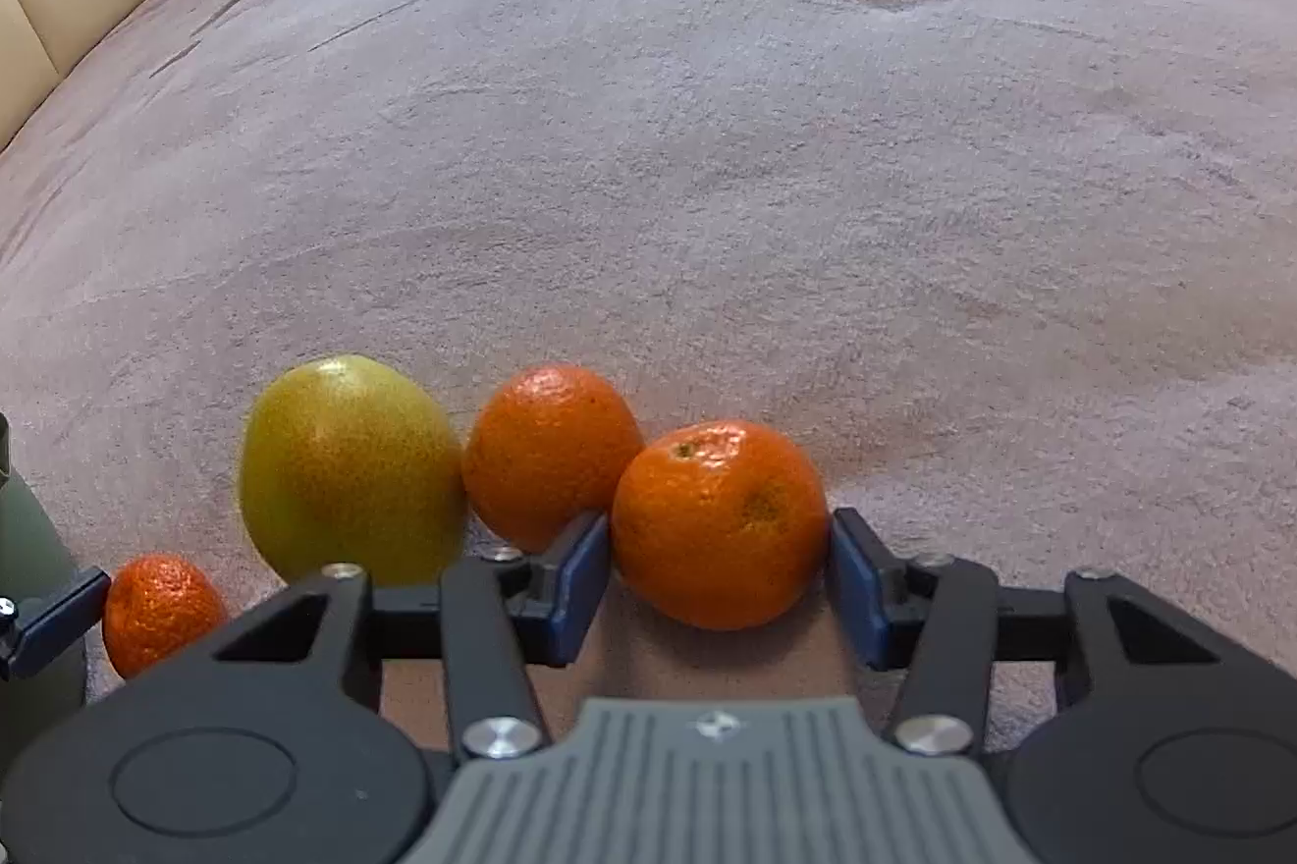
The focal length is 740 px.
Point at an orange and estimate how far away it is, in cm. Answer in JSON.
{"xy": [722, 512], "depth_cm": 12.5}
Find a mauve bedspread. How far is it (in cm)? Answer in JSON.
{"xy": [1000, 131], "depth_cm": 24.1}
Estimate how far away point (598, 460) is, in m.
0.163
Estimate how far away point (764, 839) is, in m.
0.045
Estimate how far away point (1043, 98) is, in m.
0.249
